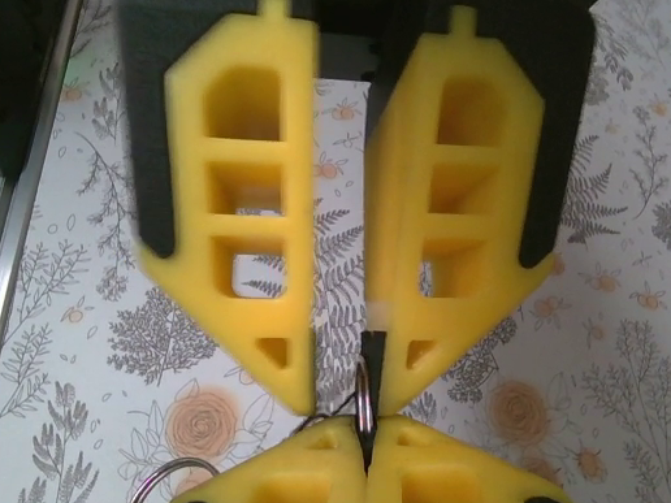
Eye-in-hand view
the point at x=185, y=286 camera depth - 0.077 m
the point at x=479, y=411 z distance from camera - 0.317 m
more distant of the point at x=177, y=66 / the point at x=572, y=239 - the point at x=572, y=239
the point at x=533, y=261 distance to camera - 0.080 m
